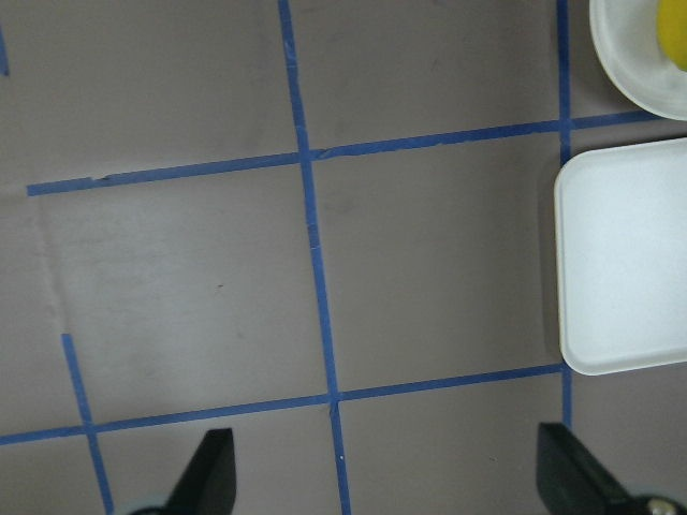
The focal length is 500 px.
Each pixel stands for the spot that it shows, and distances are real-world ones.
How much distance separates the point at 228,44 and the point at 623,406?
20.55 inches

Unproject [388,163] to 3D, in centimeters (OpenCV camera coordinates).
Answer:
(3.8, -8.5, 45.2)

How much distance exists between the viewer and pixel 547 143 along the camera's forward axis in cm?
45.3

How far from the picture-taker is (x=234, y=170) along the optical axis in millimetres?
448

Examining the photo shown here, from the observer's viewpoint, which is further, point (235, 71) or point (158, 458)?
point (158, 458)

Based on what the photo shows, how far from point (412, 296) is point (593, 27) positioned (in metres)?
0.275

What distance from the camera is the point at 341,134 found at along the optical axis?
0.444 m

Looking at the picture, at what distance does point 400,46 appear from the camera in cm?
43.0

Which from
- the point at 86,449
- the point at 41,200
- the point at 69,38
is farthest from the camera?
the point at 86,449

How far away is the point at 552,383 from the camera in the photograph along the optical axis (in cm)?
50.9

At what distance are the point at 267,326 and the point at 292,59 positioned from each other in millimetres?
245

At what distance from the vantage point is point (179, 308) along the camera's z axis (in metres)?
0.475

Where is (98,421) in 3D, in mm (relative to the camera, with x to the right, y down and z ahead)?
(-247, 164, 498)

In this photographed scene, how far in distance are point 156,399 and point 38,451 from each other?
0.446 feet

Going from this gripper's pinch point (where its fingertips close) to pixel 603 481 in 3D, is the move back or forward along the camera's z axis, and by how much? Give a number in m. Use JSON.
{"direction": "back", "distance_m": 0.047}

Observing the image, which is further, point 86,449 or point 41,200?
point 86,449

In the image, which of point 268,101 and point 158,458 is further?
point 158,458

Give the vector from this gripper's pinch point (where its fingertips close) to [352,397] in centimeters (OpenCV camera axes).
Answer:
(-0.5, 8.4, 34.3)

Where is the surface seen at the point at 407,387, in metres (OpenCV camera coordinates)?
(0.062, 0.131, 0.503)

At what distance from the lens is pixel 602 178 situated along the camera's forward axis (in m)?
0.461

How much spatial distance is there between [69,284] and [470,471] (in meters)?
0.443

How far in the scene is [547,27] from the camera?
43.1cm

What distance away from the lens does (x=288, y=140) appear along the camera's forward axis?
0.444 m

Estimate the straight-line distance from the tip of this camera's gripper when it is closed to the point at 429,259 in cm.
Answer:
32.6

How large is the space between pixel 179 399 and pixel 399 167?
1.023 feet

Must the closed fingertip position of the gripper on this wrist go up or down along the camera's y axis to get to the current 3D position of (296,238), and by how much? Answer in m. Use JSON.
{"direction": "up", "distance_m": 0.075}

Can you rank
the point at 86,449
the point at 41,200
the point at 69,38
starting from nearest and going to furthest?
1. the point at 69,38
2. the point at 41,200
3. the point at 86,449
